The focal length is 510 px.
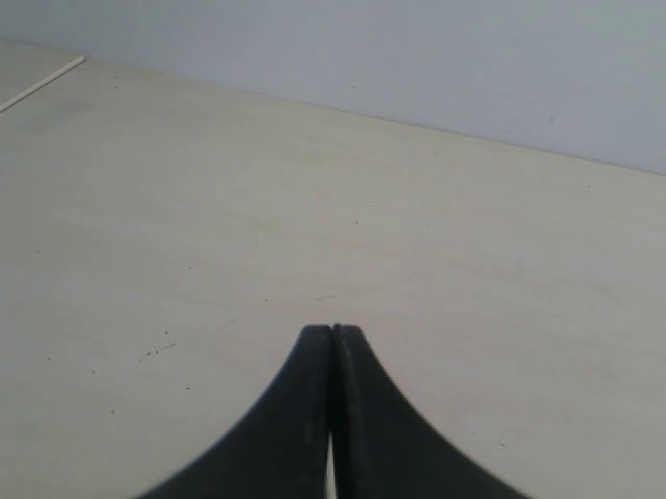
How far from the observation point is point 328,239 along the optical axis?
436 millimetres

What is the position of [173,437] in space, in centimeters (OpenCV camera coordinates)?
(-8.4, 11.3, 27.6)

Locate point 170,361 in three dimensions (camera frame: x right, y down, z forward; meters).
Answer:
(-0.098, 0.082, 0.315)

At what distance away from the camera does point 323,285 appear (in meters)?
0.389

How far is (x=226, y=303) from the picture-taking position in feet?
1.183

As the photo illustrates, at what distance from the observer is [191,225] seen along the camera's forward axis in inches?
16.84

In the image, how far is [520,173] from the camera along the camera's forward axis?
59.0cm

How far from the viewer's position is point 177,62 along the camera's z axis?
65.8cm

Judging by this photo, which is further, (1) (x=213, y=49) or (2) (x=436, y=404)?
(1) (x=213, y=49)

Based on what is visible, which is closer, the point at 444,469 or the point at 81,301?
the point at 444,469

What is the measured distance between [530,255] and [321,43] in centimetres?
34.5

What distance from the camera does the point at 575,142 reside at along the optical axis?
63.9cm

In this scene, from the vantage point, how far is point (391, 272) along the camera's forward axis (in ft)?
1.353

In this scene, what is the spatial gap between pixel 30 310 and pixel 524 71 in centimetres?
54.4

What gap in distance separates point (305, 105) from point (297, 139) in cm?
10.1

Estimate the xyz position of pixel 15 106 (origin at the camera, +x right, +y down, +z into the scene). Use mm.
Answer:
(-338, -128, 554)

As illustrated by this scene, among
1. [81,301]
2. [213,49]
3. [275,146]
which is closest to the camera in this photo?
[81,301]

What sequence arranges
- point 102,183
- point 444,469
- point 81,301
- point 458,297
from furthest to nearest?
point 102,183 > point 458,297 > point 81,301 > point 444,469

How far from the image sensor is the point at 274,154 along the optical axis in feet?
1.796

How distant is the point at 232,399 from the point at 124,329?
89 mm

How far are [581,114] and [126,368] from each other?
1.855ft

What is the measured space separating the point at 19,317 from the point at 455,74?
505 millimetres

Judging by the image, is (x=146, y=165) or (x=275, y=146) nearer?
(x=146, y=165)
